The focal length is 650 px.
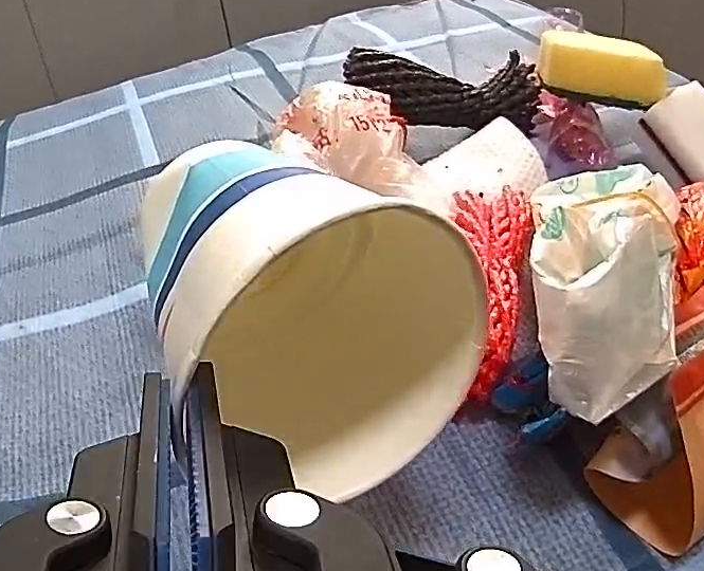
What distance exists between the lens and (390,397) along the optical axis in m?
0.15

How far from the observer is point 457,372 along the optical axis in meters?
0.15

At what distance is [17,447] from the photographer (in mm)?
224

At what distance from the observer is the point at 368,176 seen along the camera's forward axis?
237 millimetres

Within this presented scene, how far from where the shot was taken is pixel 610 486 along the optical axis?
0.20 meters

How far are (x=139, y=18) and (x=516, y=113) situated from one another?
1.10m

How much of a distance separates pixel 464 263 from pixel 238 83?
0.36m

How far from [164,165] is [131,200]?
36 mm

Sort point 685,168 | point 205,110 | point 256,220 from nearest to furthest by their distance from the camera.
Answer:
1. point 256,220
2. point 685,168
3. point 205,110

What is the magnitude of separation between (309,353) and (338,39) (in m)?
0.40

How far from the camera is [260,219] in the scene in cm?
11.9

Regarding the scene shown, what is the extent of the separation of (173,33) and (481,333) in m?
1.28

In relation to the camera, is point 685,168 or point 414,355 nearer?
point 414,355

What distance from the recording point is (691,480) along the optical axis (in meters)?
0.17

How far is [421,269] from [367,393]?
3.2 cm

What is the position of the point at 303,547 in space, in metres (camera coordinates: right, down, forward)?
(-0.004, 0.031, 0.074)

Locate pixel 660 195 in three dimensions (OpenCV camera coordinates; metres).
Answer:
(0.120, -0.030, 0.230)

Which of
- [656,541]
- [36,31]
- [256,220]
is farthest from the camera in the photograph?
[36,31]

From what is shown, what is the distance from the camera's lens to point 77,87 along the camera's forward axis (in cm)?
130.8

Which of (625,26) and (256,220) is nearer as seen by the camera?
(256,220)

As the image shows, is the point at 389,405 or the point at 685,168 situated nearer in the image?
the point at 389,405

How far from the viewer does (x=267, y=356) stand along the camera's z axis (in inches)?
6.32

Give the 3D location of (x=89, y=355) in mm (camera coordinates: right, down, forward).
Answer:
(-110, 31, 262)
